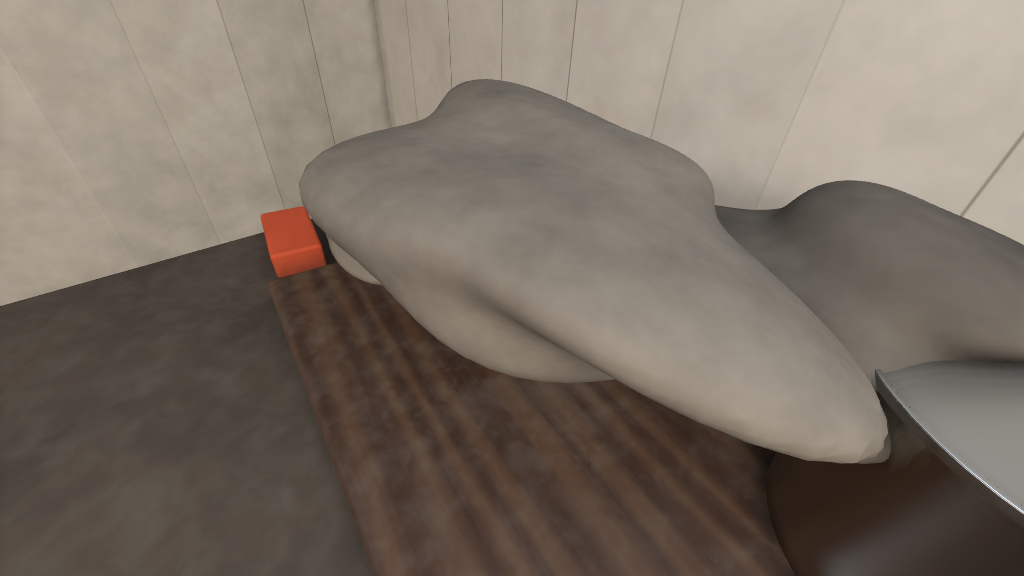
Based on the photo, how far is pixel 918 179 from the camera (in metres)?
0.710

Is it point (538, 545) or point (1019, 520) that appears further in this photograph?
point (538, 545)

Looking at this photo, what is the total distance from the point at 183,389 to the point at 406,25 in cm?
160.1

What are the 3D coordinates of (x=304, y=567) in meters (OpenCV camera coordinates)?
(-0.241, 0.324, 0.483)

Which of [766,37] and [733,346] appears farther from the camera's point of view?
[766,37]

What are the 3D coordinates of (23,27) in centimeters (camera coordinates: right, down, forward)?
(-146.2, -78.0, 124.6)

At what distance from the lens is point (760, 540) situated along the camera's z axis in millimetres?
488

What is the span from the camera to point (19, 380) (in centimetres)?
67.8

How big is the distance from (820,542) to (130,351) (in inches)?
41.15

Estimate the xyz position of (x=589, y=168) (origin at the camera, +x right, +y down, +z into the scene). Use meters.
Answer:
(0.086, -0.133, 0.462)

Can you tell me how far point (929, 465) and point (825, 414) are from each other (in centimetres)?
14.6

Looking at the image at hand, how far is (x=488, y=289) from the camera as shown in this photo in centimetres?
32.3

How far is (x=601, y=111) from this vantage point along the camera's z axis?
3.741ft

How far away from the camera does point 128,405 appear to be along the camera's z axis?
2.124 feet

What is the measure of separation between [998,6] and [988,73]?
86mm

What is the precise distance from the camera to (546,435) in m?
0.589

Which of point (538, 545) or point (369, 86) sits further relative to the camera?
point (369, 86)

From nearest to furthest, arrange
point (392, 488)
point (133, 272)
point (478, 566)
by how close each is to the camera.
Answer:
point (478, 566) → point (392, 488) → point (133, 272)

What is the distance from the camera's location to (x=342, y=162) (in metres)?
0.476

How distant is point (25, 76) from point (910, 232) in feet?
7.137

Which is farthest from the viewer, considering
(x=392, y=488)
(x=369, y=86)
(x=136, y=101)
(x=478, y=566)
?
(x=369, y=86)

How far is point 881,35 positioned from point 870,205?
471mm

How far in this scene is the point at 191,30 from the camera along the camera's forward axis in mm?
1485
